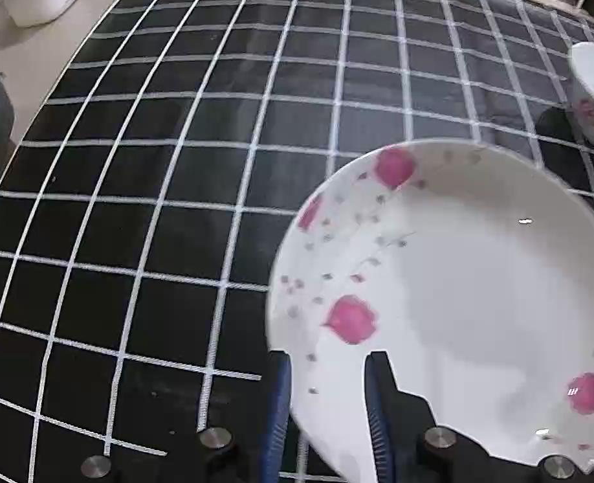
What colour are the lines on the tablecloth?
White or pale grey
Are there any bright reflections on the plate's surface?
Yes, small bright glints of light show on the plate's shiny surface.
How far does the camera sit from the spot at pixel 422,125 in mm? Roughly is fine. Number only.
265
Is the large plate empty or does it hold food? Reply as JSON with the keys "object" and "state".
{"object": "large plate", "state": "empty"}
